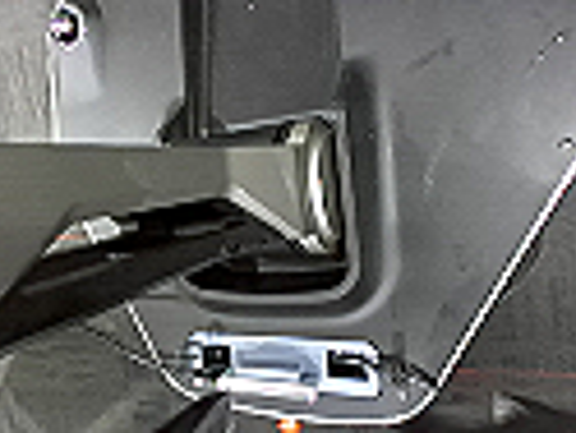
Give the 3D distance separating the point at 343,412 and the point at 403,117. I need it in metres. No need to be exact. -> 0.31 m
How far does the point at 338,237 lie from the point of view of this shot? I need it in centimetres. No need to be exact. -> 38 cm
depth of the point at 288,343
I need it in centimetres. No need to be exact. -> 44 cm
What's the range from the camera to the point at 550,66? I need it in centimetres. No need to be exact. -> 33 cm
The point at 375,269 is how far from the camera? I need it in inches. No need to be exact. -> 16 in
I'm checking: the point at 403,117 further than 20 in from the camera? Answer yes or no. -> no
